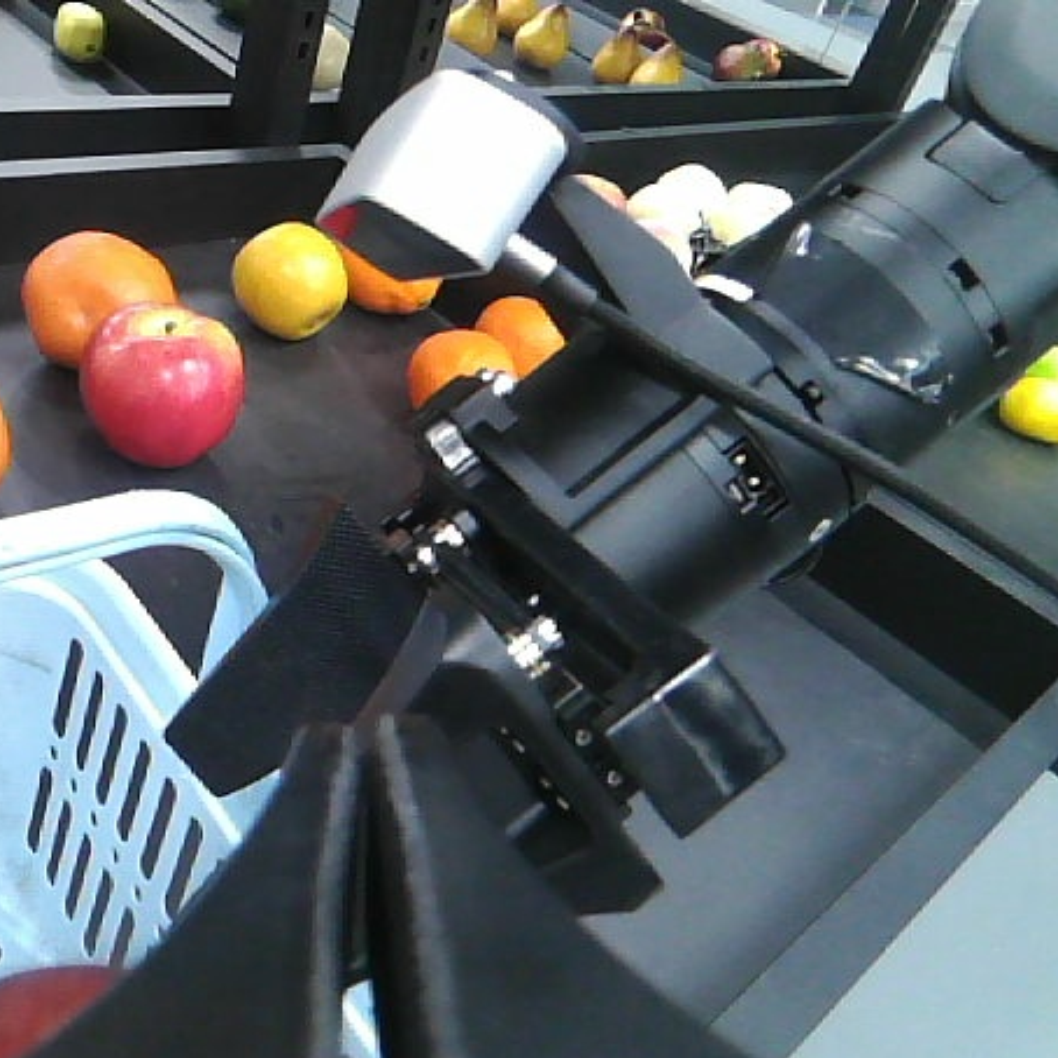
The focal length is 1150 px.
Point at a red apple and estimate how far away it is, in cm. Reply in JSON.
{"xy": [164, 367], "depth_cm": 64.0}
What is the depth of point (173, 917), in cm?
38.3
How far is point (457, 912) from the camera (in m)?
0.080
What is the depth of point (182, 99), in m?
0.997
